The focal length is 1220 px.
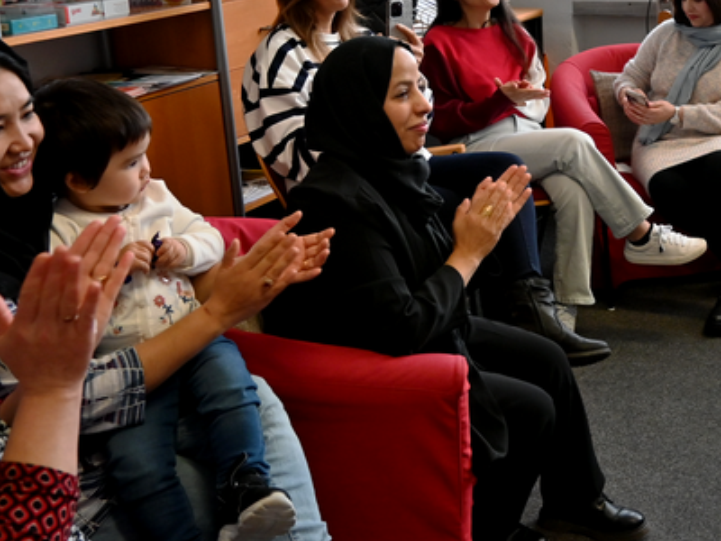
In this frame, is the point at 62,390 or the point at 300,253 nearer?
the point at 62,390

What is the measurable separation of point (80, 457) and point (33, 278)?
0.66 metres

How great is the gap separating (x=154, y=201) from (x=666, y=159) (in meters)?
2.19

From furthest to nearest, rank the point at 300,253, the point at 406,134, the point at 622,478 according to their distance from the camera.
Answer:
the point at 622,478, the point at 406,134, the point at 300,253

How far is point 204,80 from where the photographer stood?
12.8ft

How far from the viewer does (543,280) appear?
142 inches

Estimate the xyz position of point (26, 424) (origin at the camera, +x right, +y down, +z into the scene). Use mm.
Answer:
(-352, 163, 1311)

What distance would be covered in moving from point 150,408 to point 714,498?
1418mm

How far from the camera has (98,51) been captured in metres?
4.04

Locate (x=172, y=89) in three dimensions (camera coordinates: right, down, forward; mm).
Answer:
(-568, -549, 3745)

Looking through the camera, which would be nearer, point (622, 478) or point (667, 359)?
point (622, 478)

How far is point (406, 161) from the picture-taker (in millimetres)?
2386

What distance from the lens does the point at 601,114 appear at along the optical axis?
4.36m

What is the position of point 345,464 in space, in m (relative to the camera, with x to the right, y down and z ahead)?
(-0.03, 0.35, 2.17)

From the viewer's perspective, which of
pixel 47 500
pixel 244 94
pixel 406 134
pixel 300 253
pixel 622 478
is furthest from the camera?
pixel 244 94

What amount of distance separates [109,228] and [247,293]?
511 mm

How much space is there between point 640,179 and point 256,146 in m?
1.37

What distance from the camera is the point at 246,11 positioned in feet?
13.5

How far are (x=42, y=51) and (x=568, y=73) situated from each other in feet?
5.93

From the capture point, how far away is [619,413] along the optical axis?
3236 mm

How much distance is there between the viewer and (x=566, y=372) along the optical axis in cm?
252

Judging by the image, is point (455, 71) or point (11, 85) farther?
point (455, 71)

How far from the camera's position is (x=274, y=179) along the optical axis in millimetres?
3499
